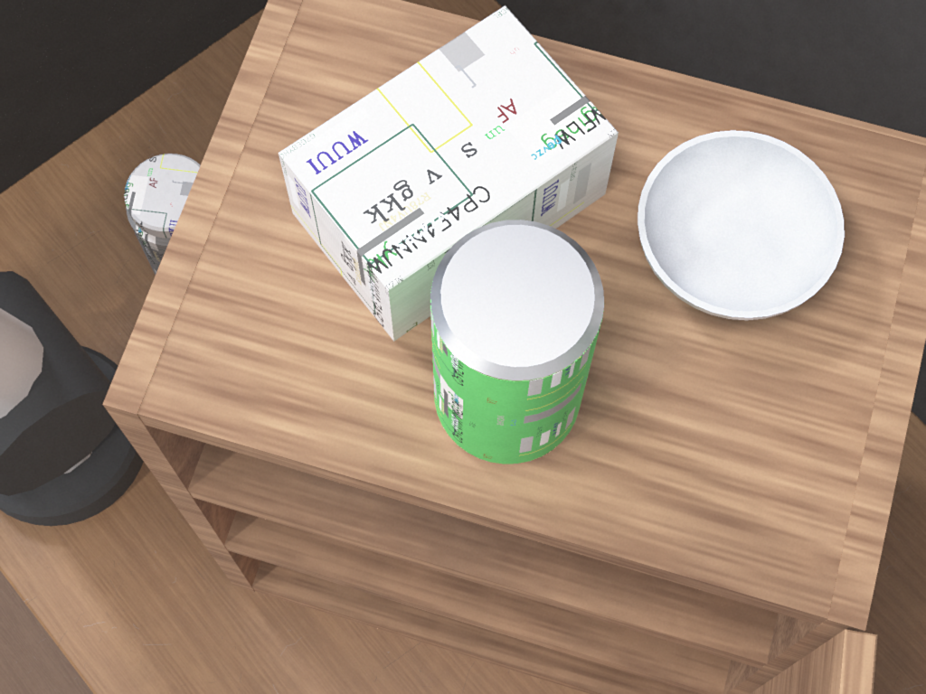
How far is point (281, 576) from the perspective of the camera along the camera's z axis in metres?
1.041

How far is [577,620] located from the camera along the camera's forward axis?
898 mm

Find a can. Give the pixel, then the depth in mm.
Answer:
[513, 338], 547 mm

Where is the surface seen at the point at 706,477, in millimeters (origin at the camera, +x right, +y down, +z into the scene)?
(109, 58, 655)

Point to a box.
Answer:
(446,164)

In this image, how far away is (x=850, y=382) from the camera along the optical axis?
2.201 feet

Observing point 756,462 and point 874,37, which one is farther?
point 874,37

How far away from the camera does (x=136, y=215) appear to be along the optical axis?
3.274ft

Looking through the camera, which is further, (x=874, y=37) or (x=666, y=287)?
(x=874, y=37)

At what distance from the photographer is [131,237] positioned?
115.1 centimetres

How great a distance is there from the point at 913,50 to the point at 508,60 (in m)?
0.445

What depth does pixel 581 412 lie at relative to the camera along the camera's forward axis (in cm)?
66.5

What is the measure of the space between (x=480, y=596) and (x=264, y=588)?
0.667ft

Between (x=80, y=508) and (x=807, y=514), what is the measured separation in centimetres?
58.0

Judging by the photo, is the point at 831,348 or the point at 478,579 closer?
the point at 831,348

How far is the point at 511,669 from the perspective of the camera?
1032 mm

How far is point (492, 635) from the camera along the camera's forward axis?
3.370 ft

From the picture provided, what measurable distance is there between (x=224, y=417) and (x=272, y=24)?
0.206m

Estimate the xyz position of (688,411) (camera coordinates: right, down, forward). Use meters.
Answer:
(0.102, 0.029, 0.666)
